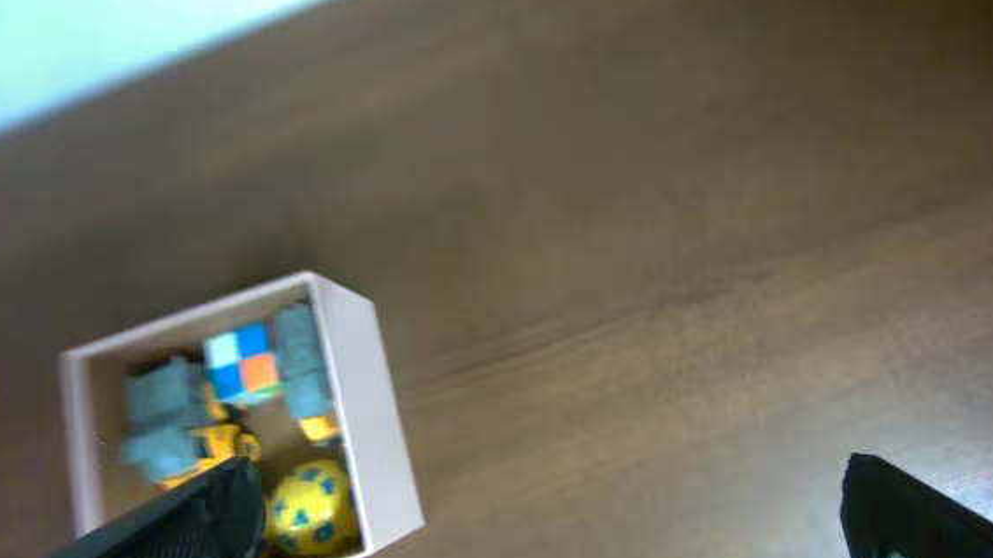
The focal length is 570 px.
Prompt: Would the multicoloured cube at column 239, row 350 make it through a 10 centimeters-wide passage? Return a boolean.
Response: true

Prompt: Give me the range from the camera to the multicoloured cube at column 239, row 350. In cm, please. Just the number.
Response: 43.0

